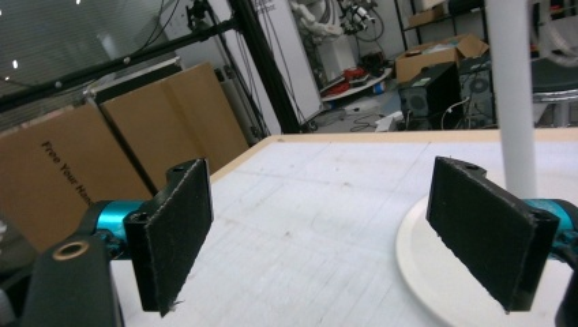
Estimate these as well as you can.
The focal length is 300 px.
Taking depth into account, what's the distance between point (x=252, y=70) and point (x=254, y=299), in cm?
Close to 137.4 cm.

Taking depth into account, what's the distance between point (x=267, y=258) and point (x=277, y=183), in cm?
Close to 19.0 cm.

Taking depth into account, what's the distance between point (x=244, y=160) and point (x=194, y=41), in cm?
Close to 83.0 cm.

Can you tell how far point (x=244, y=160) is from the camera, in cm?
Point (x=244, y=160) sits about 75.5 cm away.

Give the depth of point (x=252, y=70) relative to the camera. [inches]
The camera is 60.1 in from point (x=252, y=70).

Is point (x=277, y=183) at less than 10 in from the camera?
No.

